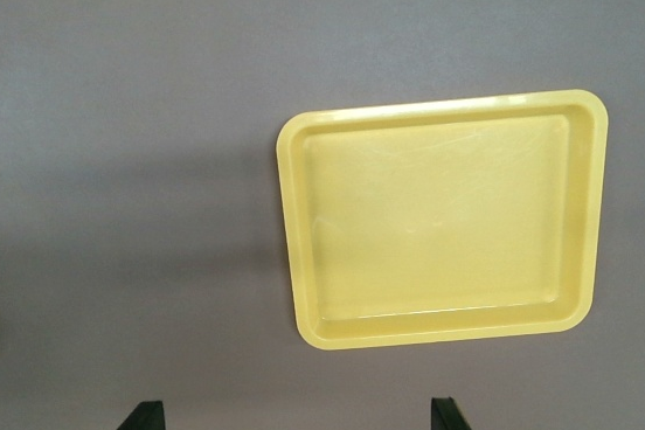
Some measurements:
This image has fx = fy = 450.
Estimate the left/right move needed to align the gripper with the yellow tray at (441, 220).
right: 0.139 m
Looking at the wrist feed, should the fingers be moved up or down to point at the yellow tray?
up
Along the tool's pointing axis, how far past the tip is the yellow tray?
0.346 m
